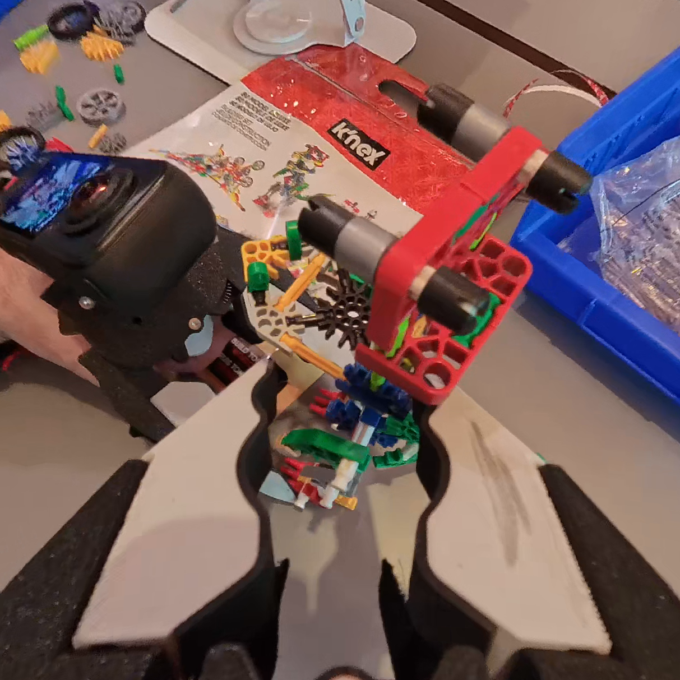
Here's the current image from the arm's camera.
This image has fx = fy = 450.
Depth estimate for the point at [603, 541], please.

71 millimetres

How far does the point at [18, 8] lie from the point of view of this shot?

516 millimetres

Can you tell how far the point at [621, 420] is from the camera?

282 millimetres

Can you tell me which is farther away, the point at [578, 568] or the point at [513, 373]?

the point at [513, 373]

